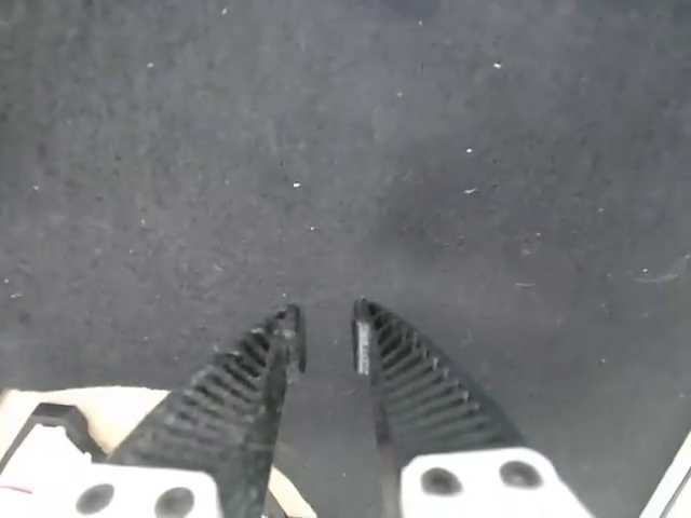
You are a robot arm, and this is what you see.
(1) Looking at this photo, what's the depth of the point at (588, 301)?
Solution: The camera is 15.1 centimetres from the point at (588, 301).
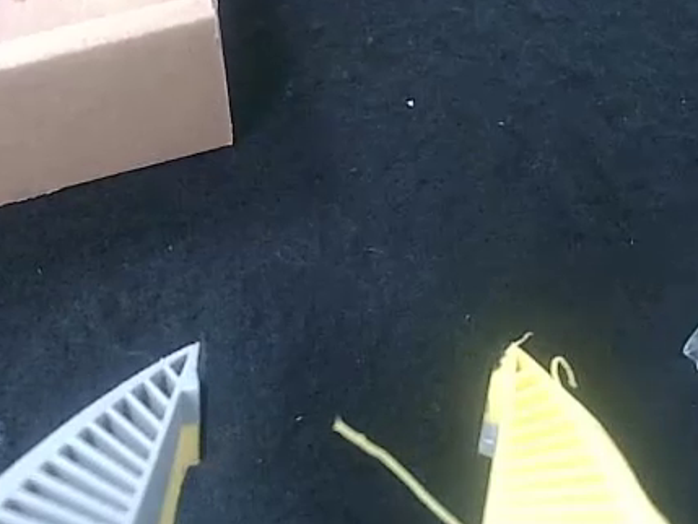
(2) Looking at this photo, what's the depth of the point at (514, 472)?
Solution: The camera is 10.1 centimetres from the point at (514, 472).
